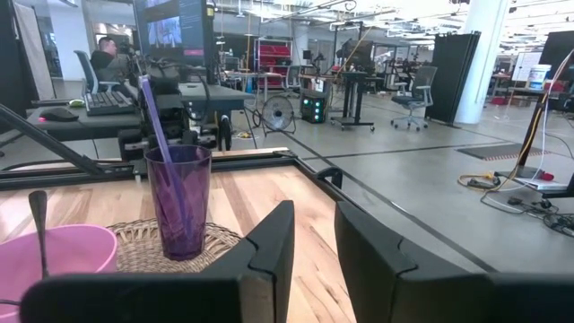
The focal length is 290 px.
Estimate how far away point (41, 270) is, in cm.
34.3
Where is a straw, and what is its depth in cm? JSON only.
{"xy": [176, 192], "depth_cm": 37.7}
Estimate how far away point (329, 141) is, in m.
4.347
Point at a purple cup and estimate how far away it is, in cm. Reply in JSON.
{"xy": [182, 227], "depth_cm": 40.0}
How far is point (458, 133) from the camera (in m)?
5.128
